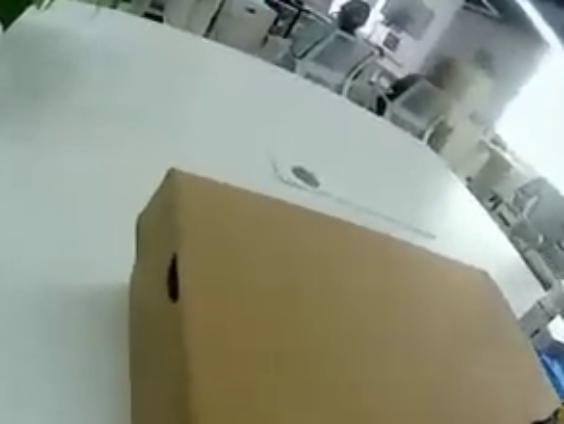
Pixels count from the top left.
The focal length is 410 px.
more remote of the brown cardboard shoe box @ (x=343, y=322) and the spot at pixel (x=478, y=35)	spot at pixel (x=478, y=35)
the spot at pixel (x=512, y=355) range from camera (inches)	9
3D distance between the spot at pixel (x=478, y=35) and the brown cardboard shoe box @ (x=343, y=322) (inches)	229
distance the spot at pixel (x=272, y=162) to the spot at pixel (x=563, y=74) (inches)	195
